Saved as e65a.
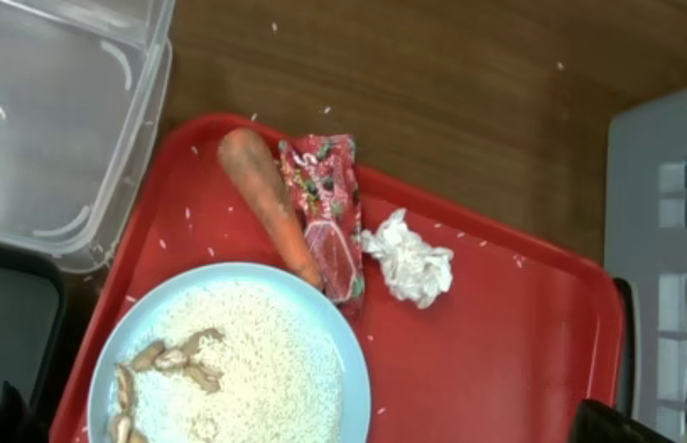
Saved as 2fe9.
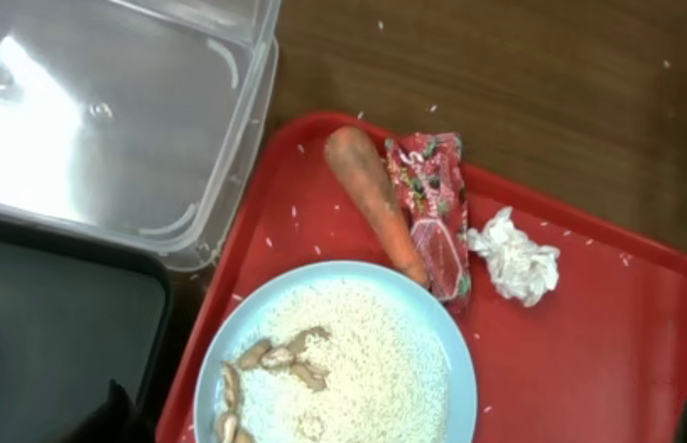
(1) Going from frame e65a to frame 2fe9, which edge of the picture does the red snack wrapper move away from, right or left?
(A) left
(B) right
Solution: (A) left
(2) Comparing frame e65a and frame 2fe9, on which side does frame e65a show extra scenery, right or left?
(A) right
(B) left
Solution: (A) right
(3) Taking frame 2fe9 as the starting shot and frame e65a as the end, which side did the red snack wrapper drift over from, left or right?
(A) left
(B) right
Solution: (B) right
